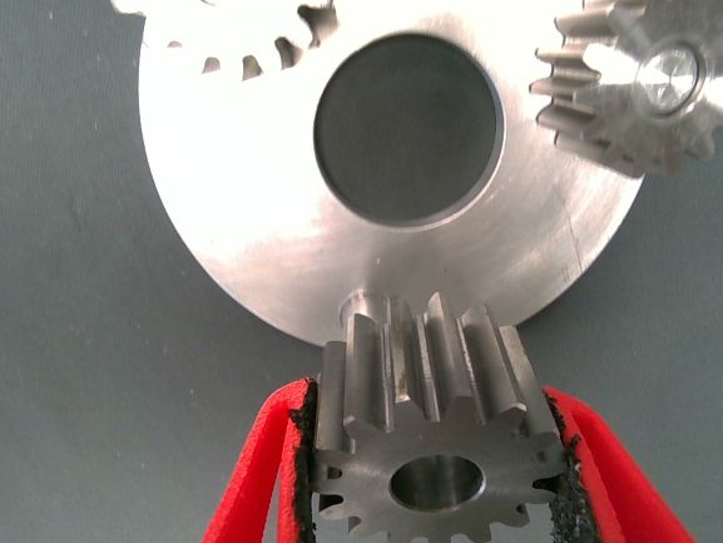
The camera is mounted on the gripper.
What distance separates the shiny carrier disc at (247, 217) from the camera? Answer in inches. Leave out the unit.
5.3
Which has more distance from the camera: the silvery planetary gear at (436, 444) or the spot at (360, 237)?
spot at (360, 237)
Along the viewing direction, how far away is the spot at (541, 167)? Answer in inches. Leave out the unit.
5.2
